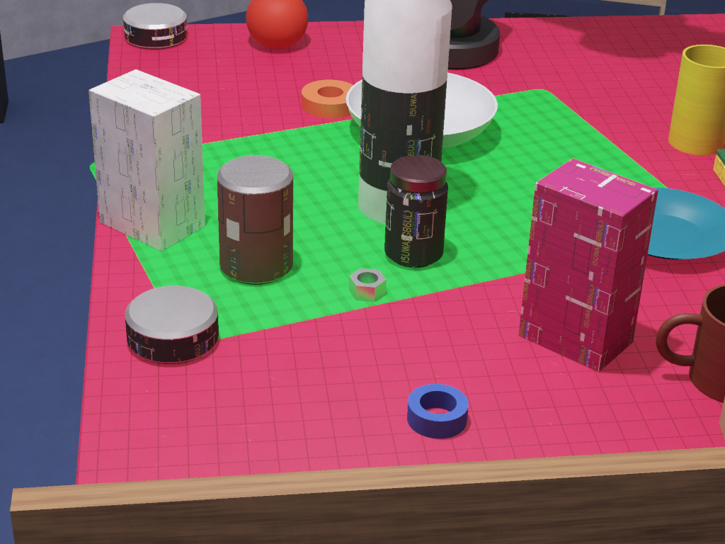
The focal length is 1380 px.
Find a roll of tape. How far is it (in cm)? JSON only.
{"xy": [437, 421], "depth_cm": 116.6}
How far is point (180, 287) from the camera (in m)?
1.297
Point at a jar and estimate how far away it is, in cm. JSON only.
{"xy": [415, 211], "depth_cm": 136.1}
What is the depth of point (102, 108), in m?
1.376
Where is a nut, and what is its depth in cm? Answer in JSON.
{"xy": [367, 285], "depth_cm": 134.3}
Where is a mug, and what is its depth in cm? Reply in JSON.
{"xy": [705, 346], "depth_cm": 122.1}
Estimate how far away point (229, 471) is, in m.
1.133
